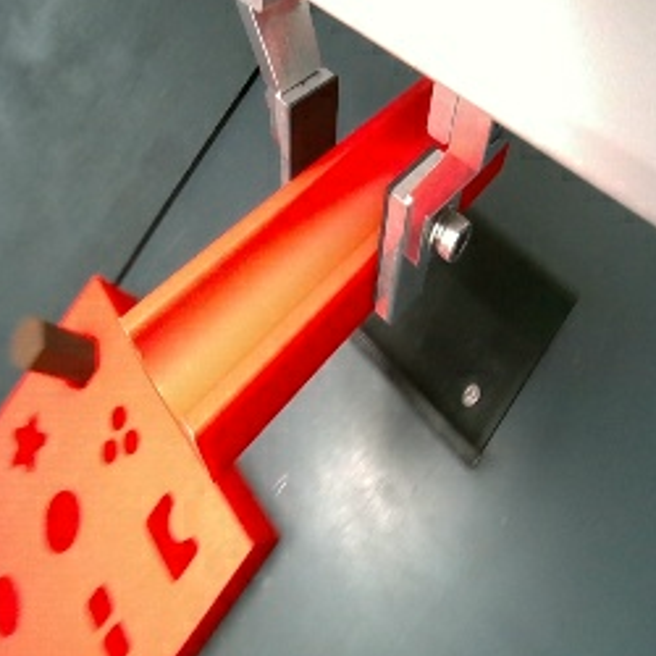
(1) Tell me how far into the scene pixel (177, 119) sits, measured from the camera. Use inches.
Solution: 15.3 in.
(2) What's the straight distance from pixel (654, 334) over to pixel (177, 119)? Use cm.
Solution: 40.9 cm.
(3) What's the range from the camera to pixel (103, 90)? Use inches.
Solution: 14.3 in.
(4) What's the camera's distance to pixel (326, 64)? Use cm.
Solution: 38.9 cm.
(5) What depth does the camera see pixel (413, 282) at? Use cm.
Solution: 14.1 cm.
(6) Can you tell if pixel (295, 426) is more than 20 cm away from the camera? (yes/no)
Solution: Yes.
